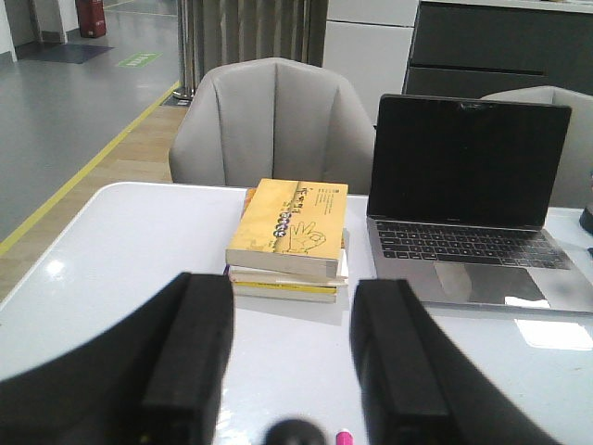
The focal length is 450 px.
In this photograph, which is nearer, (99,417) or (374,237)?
(99,417)

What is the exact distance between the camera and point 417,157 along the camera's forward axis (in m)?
0.743

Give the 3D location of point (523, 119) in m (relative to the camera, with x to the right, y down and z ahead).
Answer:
(0.357, -0.130, 0.723)

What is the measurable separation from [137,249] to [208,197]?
0.184 m

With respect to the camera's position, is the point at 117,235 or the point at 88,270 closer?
the point at 88,270

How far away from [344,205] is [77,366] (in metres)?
0.623

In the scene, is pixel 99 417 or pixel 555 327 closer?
pixel 99 417

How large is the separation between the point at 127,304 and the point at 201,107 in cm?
57.3

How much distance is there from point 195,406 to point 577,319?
2.154 feet

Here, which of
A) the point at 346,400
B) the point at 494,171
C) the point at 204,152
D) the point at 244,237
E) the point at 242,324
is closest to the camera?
the point at 346,400

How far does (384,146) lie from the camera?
2.419 feet

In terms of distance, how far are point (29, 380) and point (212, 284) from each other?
0.152 ft

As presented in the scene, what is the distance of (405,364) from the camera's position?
81 mm

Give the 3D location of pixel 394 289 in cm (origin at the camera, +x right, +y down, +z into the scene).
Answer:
(2.2, 2.0, 10.5)

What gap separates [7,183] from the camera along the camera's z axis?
7.918 feet

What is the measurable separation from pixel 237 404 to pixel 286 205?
0.303m

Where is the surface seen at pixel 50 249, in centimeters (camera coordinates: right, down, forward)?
(-35.6, 6.9, 66.0)

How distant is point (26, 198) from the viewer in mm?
2286

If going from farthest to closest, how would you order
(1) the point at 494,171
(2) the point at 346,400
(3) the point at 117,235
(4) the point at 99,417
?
1. (1) the point at 494,171
2. (3) the point at 117,235
3. (2) the point at 346,400
4. (4) the point at 99,417

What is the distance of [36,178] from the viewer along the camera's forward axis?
2475mm

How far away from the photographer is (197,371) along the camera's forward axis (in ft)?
0.266

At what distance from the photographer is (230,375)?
0.488 m

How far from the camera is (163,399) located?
0.075 m
